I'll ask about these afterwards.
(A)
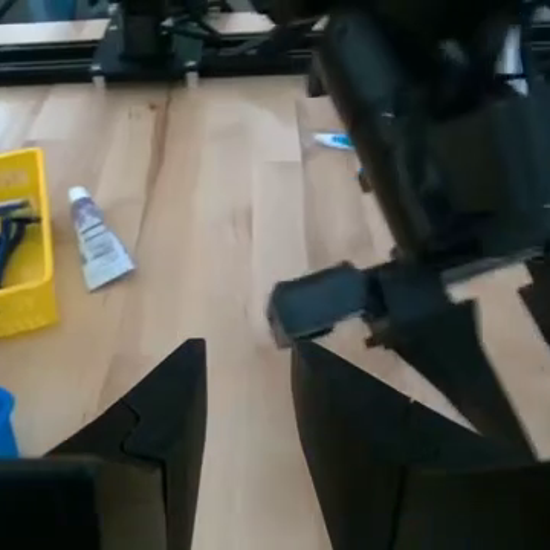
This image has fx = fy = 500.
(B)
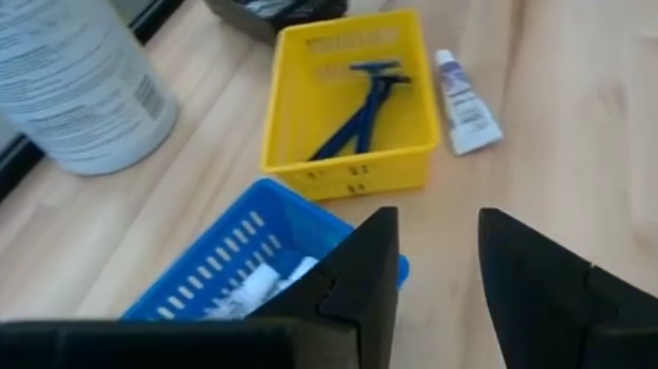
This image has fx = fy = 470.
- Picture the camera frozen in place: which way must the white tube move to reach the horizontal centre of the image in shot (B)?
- left
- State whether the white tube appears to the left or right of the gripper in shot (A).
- left
